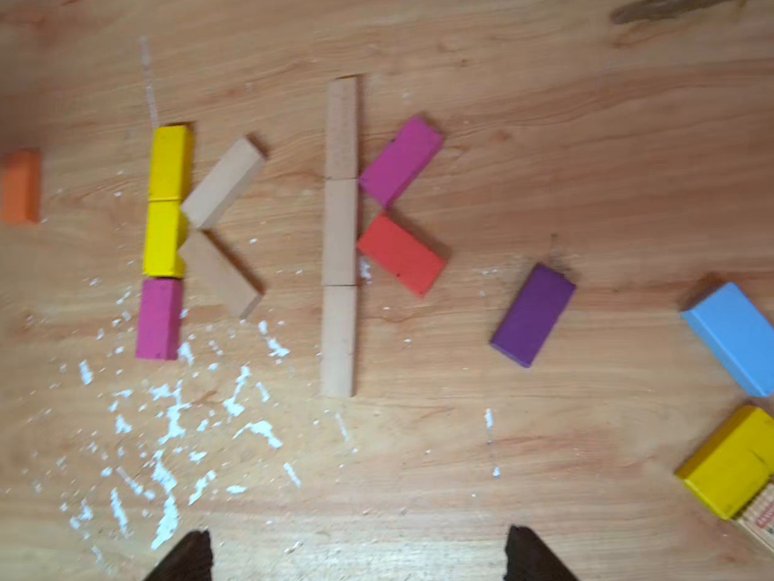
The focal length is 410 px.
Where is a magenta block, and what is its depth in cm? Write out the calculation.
Position in the image: (403, 160)
Edge pixels: (371, 196), (430, 128)
Size in pixels = sqrt((430 - 371)^2 + (196 - 128)^2) = 90 px
Real size: about 6.3 cm
Distance from the camera = focal length * real size / size in pixels = 410 * 6.3 / 90 = 28.7 cm
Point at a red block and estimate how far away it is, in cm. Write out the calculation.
Position in the image: (387, 244)
Edge pixels: (367, 228), (434, 281)
Size in pixels = sqrt((434 - 367)^2 + (281 - 228)^2) = 85 px
Real size: about 6.1 cm
Distance from the camera = focal length * real size / size in pixels = 410 * 6.1 / 85 = 29.4 cm
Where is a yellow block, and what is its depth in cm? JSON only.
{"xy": [752, 447], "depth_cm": 24.3}
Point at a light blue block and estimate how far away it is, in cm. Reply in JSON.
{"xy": [727, 321], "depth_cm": 25.2}
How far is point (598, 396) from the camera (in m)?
0.276
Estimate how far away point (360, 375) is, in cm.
31.0
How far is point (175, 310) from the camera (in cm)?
33.9
